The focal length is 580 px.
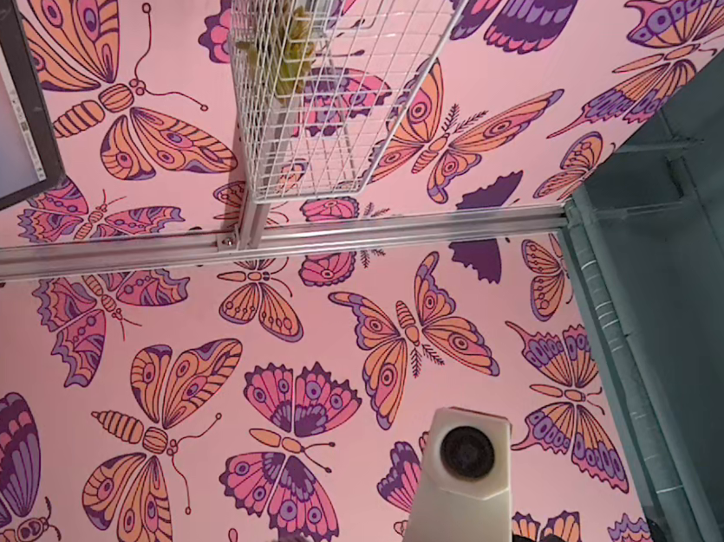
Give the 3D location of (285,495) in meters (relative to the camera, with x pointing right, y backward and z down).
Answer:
(-0.105, -0.750, 0.280)

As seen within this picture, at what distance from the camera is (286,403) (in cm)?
79.7

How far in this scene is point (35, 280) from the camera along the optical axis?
0.757 metres

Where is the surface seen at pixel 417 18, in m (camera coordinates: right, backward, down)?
(0.046, -0.587, -0.223)

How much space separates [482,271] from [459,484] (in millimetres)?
724

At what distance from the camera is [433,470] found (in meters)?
0.261

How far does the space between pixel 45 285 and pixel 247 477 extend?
37.6cm

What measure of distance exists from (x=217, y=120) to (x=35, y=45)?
0.200 metres

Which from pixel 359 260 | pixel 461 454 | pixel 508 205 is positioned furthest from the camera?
pixel 508 205

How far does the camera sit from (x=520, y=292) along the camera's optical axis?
0.968 m

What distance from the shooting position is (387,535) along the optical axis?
0.769 meters

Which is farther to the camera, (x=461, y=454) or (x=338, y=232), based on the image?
(x=338, y=232)

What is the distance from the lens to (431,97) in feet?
2.286

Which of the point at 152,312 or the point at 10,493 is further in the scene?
the point at 152,312

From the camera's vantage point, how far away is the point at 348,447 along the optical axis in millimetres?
798

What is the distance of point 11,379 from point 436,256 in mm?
641

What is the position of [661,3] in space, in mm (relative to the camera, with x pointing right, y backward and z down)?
(289, -658, -247)

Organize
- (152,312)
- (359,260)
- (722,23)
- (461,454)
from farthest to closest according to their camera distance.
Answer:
(359,260)
(152,312)
(722,23)
(461,454)

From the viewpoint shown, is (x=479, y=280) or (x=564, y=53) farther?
(x=479, y=280)

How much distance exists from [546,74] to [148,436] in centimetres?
63.3

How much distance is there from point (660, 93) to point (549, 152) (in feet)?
0.450

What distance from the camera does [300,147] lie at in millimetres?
715

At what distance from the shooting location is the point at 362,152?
0.763 meters
